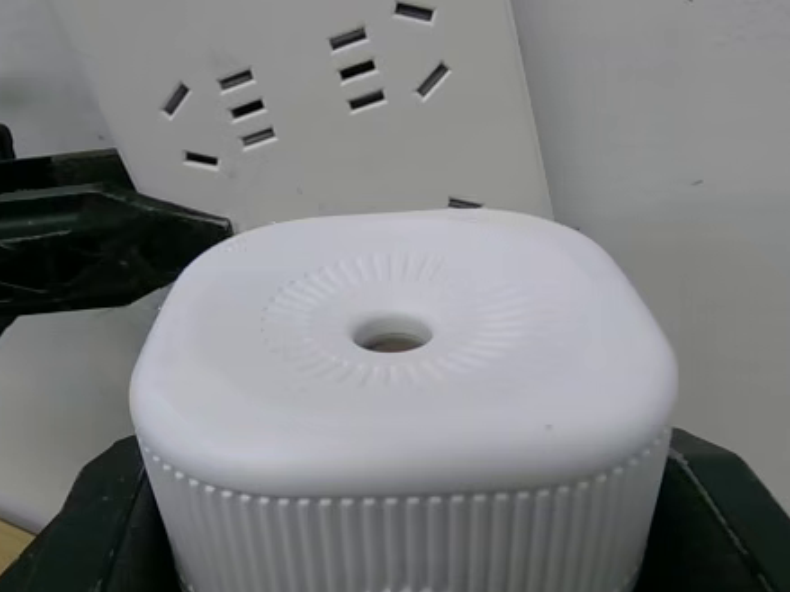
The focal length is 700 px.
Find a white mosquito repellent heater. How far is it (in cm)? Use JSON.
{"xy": [395, 459], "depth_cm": 6.0}
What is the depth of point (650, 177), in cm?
18.0
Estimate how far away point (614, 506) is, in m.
0.065
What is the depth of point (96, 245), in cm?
15.1
